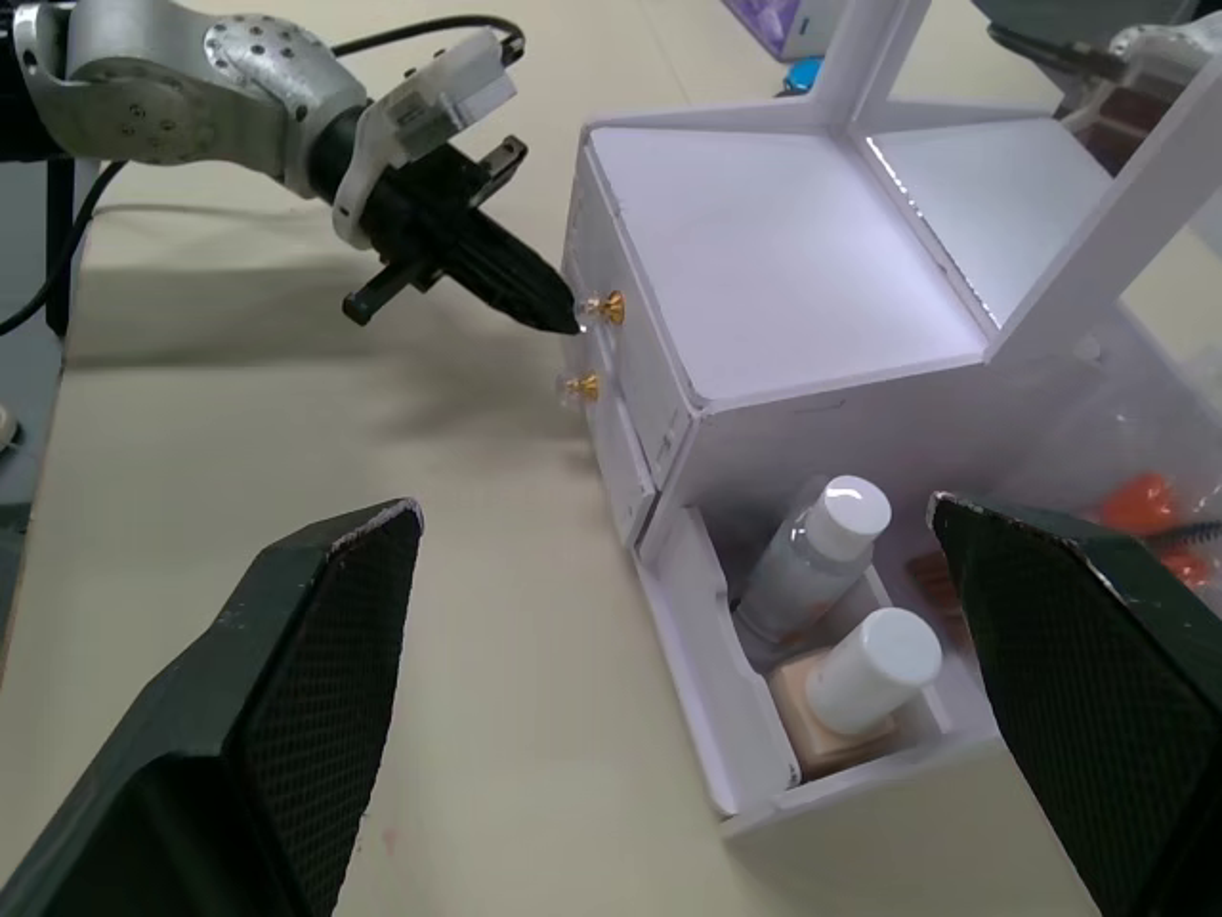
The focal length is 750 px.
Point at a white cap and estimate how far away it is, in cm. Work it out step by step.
Location: (875, 669)
Endpoints: (842, 641), (903, 702)
Span in pixels = sqrt((903 - 842)^2 + (702 - 641)^2) = 86 px
True span: about 2.4 cm
Depth = focal length * true span / span in pixels = 750 * 2.4 / 86 = 20.9 cm
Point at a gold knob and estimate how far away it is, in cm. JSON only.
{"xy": [604, 310], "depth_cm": 30.1}
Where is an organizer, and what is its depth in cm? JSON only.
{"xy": [871, 285], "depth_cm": 29.2}
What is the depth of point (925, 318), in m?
0.284
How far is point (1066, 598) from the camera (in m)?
0.075
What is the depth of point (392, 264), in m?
0.325
